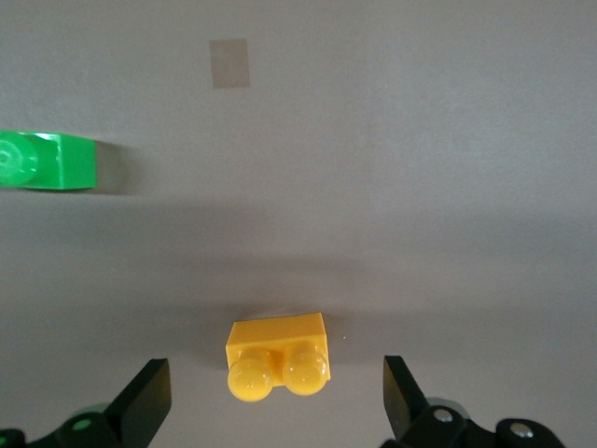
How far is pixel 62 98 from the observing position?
0.731ft

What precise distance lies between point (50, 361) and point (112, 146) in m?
0.16

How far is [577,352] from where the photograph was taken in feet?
0.88

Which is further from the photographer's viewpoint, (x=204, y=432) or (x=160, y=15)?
(x=204, y=432)

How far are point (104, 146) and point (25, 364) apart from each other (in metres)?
0.16

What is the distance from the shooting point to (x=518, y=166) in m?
0.24

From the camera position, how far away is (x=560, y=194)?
24.9cm

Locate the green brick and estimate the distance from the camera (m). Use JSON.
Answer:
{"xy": [47, 161], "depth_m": 0.188}

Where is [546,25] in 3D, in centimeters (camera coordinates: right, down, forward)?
(15.7, -13.0, 23.0)

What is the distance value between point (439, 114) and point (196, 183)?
16.6 cm

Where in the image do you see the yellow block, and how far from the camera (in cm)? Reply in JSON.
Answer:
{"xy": [278, 354], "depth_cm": 22.3}

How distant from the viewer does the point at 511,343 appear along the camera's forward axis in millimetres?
265

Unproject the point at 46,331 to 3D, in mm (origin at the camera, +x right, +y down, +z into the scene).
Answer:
(-175, 71, 246)

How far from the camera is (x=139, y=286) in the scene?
24.4cm

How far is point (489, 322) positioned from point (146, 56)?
0.962ft

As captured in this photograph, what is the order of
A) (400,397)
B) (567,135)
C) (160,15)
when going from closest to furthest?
(400,397) < (160,15) < (567,135)

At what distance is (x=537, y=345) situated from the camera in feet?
0.87

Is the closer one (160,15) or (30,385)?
(160,15)

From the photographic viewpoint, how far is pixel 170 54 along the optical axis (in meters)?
0.22
